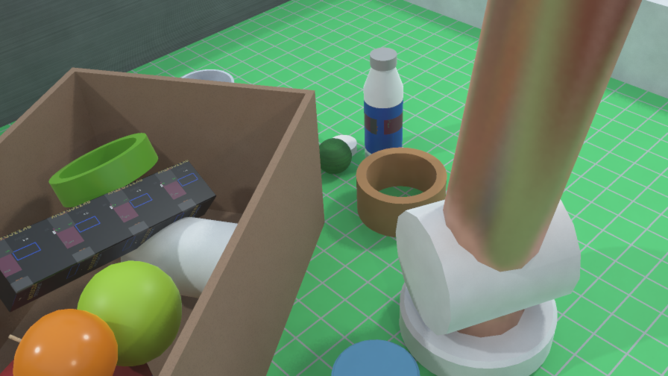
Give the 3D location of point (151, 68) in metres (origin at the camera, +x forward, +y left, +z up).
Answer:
(1.053, 0.276, 0.181)

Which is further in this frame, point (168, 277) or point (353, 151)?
point (353, 151)

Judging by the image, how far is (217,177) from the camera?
0.754 meters

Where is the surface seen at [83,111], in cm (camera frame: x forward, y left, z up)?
(73.3, 26.4, 8.1)

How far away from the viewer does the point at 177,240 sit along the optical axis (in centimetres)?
60.8

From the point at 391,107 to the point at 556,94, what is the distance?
0.397m

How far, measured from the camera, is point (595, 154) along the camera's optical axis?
839 millimetres

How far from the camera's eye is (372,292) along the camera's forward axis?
0.686 metres

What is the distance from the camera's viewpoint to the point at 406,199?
71.7cm

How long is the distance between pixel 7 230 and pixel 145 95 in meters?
0.185

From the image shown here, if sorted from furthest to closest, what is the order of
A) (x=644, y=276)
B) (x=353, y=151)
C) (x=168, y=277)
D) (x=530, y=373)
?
(x=353, y=151)
(x=644, y=276)
(x=530, y=373)
(x=168, y=277)

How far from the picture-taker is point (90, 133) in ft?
2.461

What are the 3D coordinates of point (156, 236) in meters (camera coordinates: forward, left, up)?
(0.613, 0.156, -0.043)

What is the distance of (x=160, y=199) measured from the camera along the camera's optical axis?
0.613m

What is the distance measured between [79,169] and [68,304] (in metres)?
0.137

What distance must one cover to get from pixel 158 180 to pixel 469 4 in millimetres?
663

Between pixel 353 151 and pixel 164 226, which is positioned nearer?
pixel 164 226

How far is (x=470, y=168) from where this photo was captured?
0.477m

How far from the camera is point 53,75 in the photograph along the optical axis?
0.970 meters

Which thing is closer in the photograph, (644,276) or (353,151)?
(644,276)

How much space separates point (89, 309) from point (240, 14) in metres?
0.760

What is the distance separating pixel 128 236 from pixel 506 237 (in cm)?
30.4

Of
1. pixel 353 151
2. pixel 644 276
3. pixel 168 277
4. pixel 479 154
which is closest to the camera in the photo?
pixel 479 154
